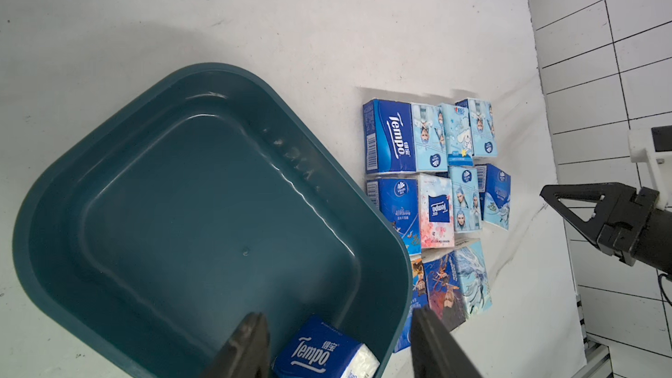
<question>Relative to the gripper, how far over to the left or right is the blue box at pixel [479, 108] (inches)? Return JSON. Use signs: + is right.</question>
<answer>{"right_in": 7.8}</answer>
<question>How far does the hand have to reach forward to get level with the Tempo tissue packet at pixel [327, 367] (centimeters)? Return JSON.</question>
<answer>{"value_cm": 6.4}</answer>
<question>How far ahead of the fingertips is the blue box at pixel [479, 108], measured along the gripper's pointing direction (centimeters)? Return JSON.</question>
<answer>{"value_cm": 33.0}</answer>
